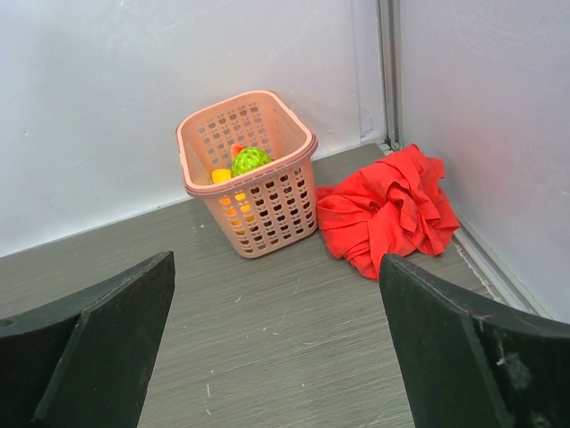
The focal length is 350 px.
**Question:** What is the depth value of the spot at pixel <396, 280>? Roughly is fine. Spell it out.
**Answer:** thirteen centimetres

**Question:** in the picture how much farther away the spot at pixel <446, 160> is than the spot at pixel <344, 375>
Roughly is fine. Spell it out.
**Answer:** seventeen centimetres

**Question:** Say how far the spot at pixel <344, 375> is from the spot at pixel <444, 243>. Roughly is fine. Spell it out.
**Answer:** twenty-three centimetres

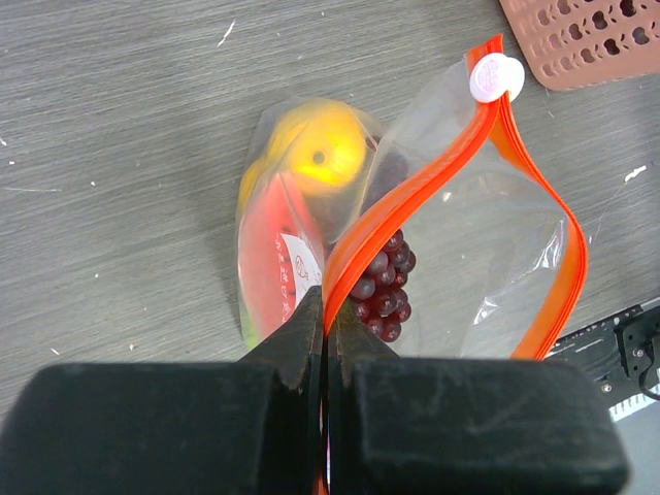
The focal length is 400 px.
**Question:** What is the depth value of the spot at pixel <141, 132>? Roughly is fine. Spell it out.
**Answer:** thirty-two centimetres

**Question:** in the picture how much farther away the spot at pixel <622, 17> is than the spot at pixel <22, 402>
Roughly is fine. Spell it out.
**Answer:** twenty-five centimetres

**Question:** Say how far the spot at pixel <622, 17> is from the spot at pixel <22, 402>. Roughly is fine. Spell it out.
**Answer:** thirty-eight centimetres

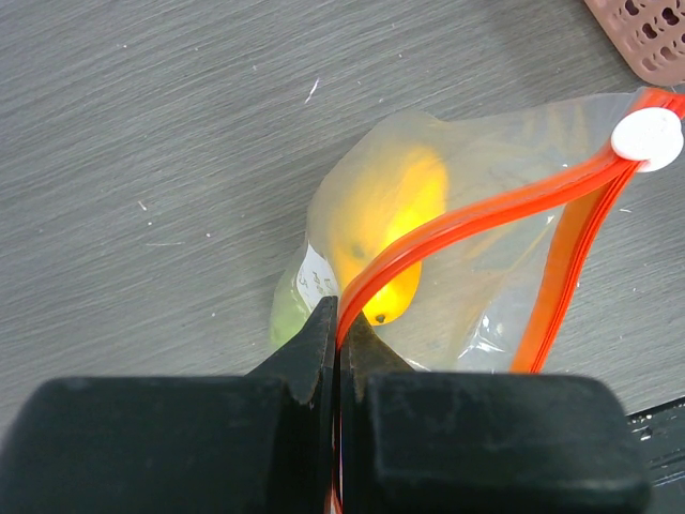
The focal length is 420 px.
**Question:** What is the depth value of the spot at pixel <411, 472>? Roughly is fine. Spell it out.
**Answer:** three centimetres

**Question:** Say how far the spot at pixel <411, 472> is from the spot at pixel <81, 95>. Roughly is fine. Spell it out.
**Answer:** forty-six centimetres

